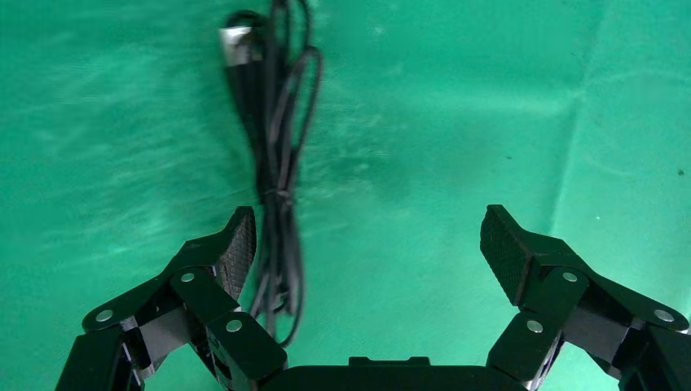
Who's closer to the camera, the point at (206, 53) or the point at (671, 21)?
point at (206, 53)
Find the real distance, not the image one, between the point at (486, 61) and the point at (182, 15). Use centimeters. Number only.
13.5
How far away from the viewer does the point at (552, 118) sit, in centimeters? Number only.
18.8
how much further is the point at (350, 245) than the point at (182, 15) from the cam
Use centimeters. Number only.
4.5
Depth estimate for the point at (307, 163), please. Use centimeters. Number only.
16.6
